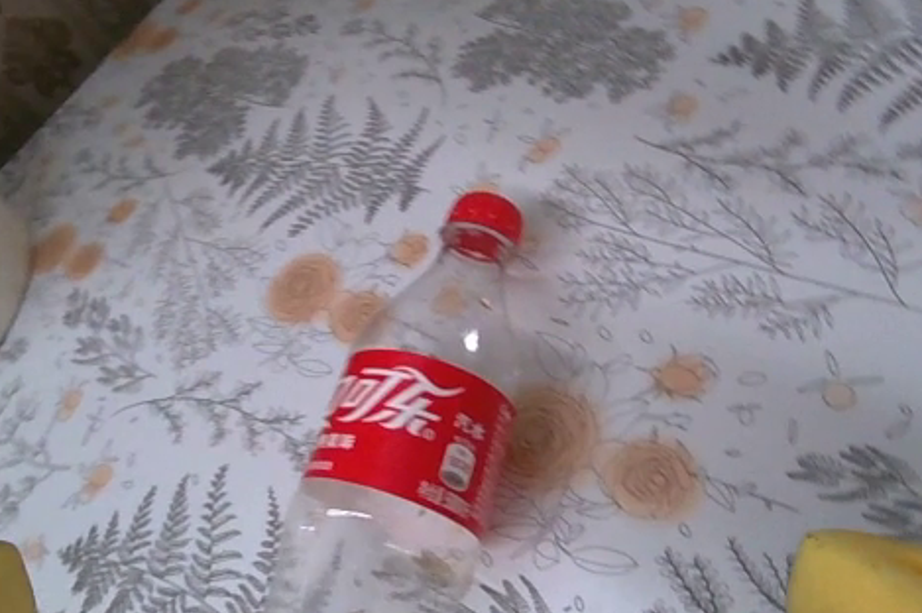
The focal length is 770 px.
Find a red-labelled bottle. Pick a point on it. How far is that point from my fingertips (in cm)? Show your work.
Where the fingertips would meet: at (410, 572), depth ≈ 9.3 cm
Red-labelled bottle: at (388, 511), depth ≈ 22.8 cm
Forward = object depth − fingertip depth = 22.8 − 9.3 = 13.5 cm
Right of the fingertips ≈ -0.5 cm
Down from the fingertips ≈ 3.3 cm
Straight-line distance = √(forward² + right² + down²) = √(13.5² + (-0.5)² + 3.3²) = 13.9 cm
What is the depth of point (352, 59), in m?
0.470
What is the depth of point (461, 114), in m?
0.398
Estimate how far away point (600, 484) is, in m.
0.259
